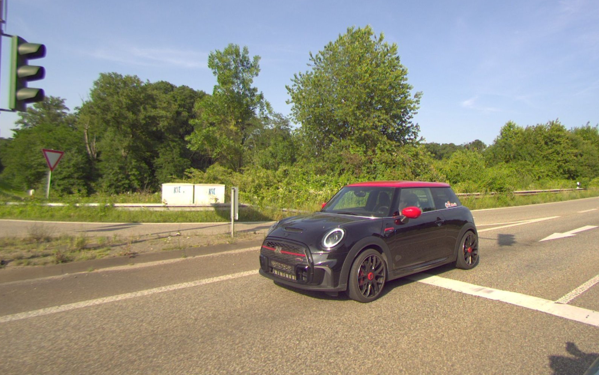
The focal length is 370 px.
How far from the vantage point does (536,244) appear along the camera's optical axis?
27.6ft

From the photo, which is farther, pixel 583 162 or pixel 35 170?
pixel 35 170

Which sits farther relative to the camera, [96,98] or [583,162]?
[96,98]

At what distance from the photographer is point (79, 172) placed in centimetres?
7849

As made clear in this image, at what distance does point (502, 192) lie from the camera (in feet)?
68.3

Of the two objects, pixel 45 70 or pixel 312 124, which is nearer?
pixel 45 70

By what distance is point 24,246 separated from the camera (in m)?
7.92

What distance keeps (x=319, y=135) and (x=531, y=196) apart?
14.8 meters

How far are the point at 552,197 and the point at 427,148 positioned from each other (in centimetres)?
1031

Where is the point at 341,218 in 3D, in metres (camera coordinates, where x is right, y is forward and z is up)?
(0.58, 5.10, -0.40)

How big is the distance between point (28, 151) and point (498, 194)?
295 feet

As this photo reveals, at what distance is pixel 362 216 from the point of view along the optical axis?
5086mm

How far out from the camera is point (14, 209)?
17.4 meters

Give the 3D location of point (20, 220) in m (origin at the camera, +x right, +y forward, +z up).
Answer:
(-12.10, 16.72, -1.34)

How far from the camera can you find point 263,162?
4394 centimetres

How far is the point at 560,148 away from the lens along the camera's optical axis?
40.4 metres

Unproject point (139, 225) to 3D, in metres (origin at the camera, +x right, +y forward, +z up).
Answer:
(-6.20, 14.79, -1.40)

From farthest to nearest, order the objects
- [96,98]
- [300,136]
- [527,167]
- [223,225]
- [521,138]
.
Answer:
[96,98], [521,138], [527,167], [300,136], [223,225]

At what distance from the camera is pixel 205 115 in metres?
21.3

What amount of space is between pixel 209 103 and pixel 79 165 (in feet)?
232

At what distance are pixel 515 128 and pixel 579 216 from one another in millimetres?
41286

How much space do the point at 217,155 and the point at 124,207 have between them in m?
6.28

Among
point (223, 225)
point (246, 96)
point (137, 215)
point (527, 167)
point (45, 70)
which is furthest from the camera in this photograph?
point (527, 167)
